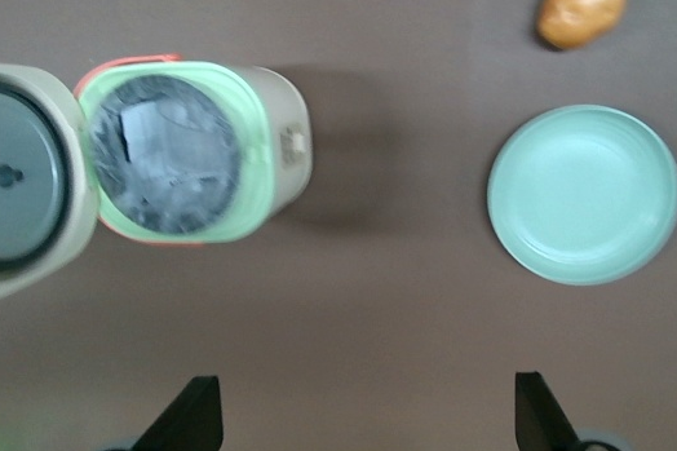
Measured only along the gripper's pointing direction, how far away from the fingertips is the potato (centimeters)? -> 34.2
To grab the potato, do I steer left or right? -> right
